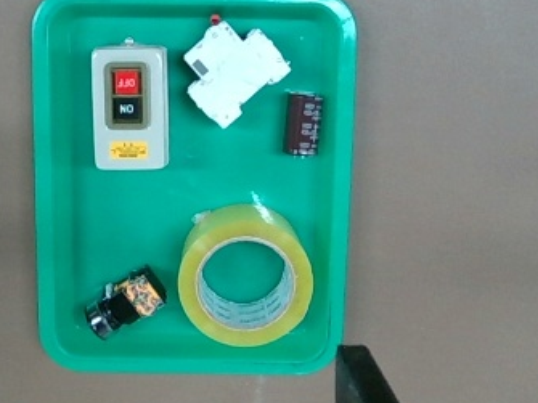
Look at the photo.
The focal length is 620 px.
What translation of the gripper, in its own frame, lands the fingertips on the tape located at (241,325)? 1.9 inches right, 5.4 inches down, 13.7 inches forward.
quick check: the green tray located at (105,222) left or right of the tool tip Left.
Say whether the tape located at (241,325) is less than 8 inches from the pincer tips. Nope.
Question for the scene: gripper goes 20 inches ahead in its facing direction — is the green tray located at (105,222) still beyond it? Nope.
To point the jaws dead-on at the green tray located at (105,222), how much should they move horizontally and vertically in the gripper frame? 2.7 inches left, 2.3 inches down.
